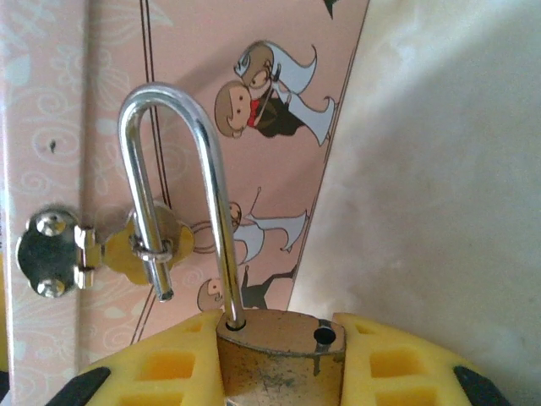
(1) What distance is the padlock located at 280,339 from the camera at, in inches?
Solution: 3.0 in
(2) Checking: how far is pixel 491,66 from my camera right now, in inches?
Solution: 2.7 in
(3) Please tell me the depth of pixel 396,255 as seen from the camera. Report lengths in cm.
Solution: 8.9 cm
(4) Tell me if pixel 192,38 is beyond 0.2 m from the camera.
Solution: no
